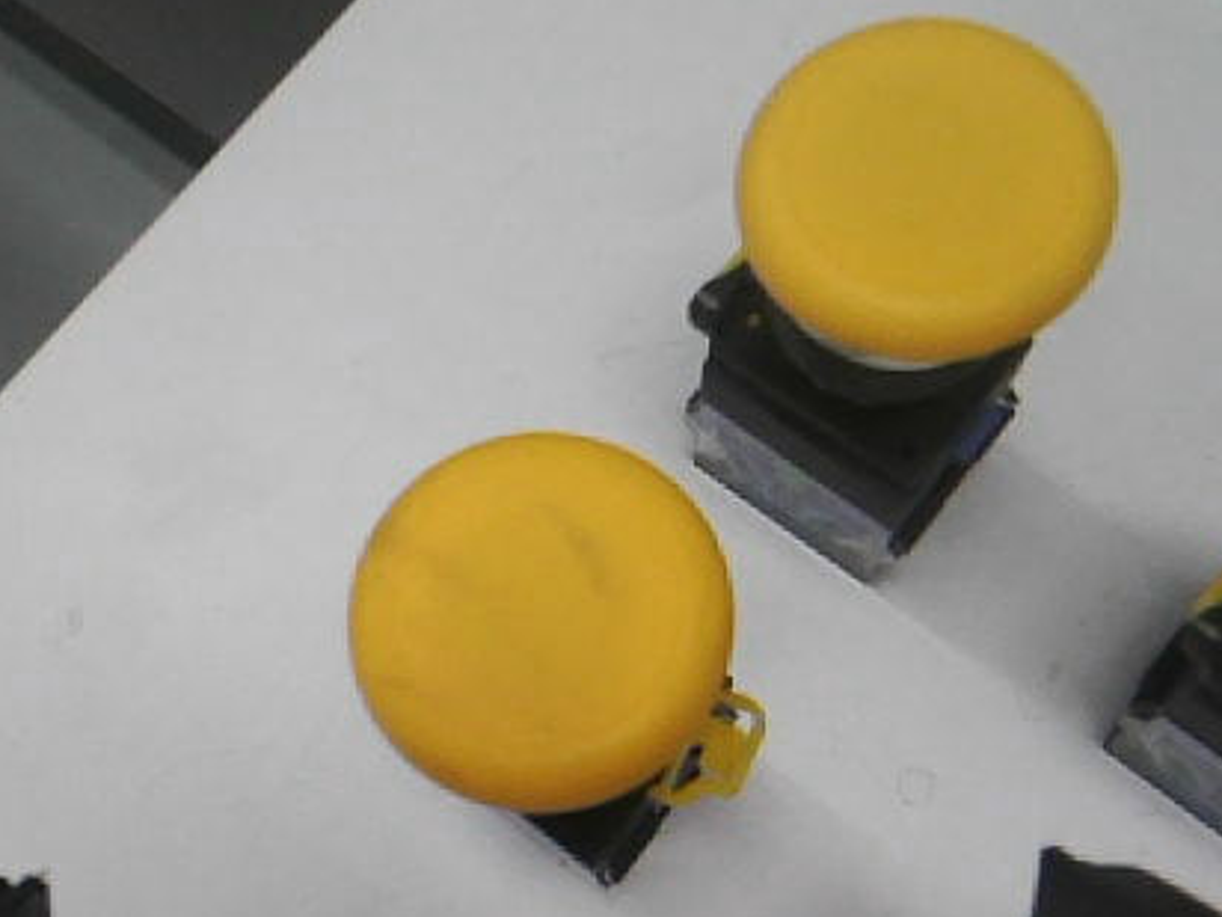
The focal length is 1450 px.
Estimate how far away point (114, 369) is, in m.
0.231
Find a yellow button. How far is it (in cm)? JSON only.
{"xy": [926, 170], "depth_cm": 14.8}
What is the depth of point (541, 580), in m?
0.142
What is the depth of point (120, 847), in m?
0.210
